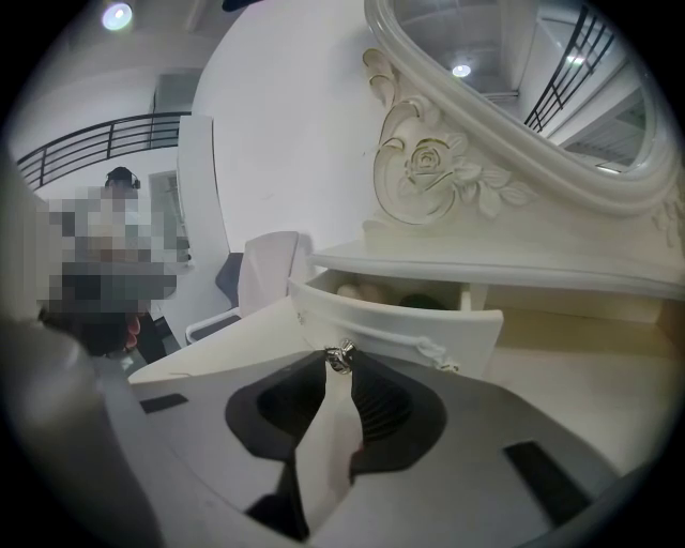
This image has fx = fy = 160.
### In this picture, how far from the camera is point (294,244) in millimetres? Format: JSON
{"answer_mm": 396}

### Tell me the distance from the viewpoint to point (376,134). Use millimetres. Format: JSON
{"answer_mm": 240}

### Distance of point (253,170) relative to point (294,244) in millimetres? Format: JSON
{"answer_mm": 419}

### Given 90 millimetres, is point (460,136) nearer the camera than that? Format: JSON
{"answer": false}

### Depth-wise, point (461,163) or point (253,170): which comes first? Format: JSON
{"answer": "point (461,163)"}

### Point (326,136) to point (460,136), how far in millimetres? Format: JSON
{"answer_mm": 279}

